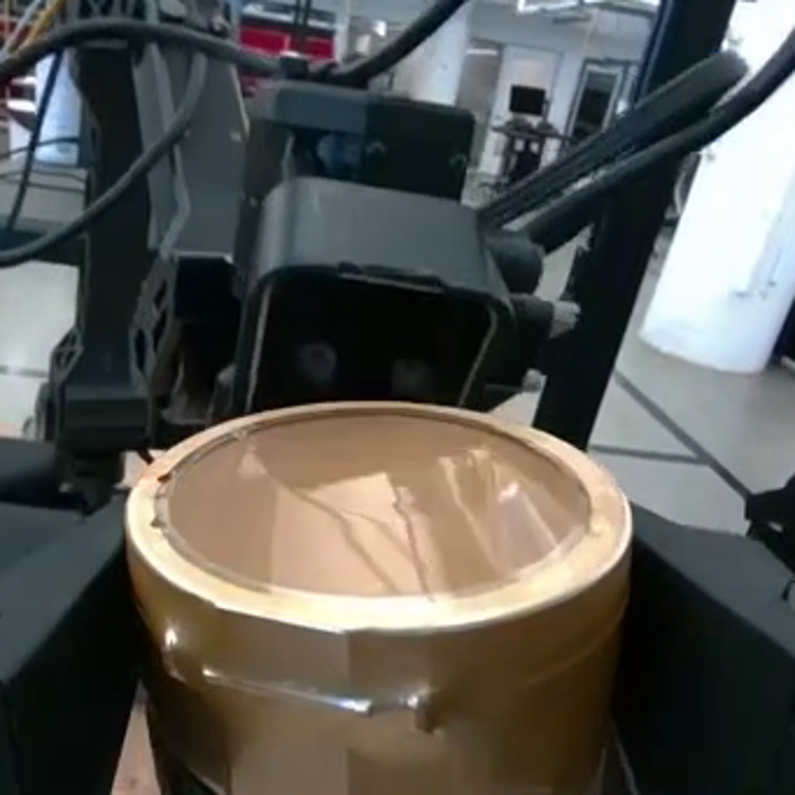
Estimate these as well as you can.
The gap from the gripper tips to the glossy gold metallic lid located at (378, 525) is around 24 mm.
